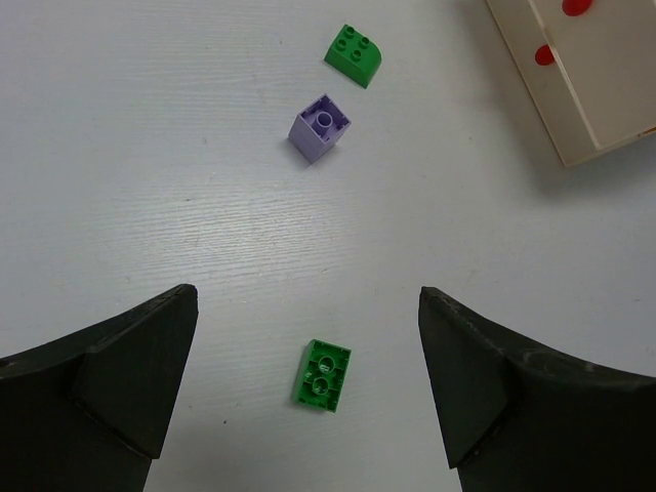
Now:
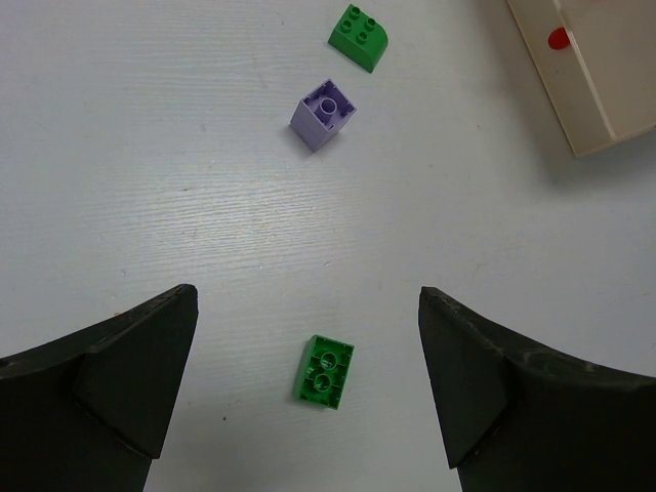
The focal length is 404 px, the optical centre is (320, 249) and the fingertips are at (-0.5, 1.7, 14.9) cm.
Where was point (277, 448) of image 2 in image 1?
[276, 451]
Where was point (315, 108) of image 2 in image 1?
[311, 121]
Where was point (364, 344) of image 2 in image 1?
[361, 349]
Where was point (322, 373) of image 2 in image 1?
[320, 377]
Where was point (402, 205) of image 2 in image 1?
[397, 214]
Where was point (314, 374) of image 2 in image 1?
[312, 378]
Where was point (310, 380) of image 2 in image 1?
[308, 384]
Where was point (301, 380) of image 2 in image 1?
[300, 384]
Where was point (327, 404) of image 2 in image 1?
[325, 407]
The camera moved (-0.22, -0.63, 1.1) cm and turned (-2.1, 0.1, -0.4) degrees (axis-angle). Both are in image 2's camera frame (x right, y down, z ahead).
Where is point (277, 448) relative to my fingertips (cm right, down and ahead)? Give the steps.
Match in image 1: (276, 451)
Lens distortion: small
Corrected for the turn = (276, 451) rotated by (2.1, -0.1, 0.4) degrees = (275, 433)
Shift in y = 433 - 448 = -15 px
Pixels from centre = 433 - 249 = 184 px
Depth = (focal length * move down - pixels from centre * move ahead) / shift = (404 * (-0.63) - 184 * 1.1) / (-15) = (-254.52 - 202.4) / (-15) = -456.92 / (-15) = 30.5 cm
Right of the camera = (x - centre x) * depth / focal length = (277 - 320) * 30.5 / 404 = -3.2 cm
Down from the camera = (y - centre y) * depth / focal length = (448 - 249) * 30.5 / 404 = 15.0 cm
Offset = (right, down, depth) - fingertips = (-3.2, 15.0, 30.5) - (-0.5, 1.7, 14.9) = (-2.7, 13.3, 15.6) cm
If I closed now, would that point be between the fingertips? no
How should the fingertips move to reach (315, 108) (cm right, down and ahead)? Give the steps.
Match in image 1: (311, 121)
Lens distortion: small
Corrected for the turn = (311, 121) rotated by (2.1, -0.1, 0.4) degrees = (311, 104)
Shift in x = 311 - 315 = -4 px, too small to triangulate
Depth by eye ≈ 30.9 cm
Right of the camera = (x - centre x) * depth / focal length = (315 - 320) * 30.9 / 404 = -0.4 cm
Down from the camera = (y - centre y) * depth / focal length = (108 - 249) * 30.9 / 404 = -10.8 cm
Offset = (right, down, depth) - fingertips = (-0.4, -10.8, 30.9) - (-0.5, 1.7, 14.9) = (0.1, -12.5, 16.0) cm
If I closed now, would that point be between the fingertips? no
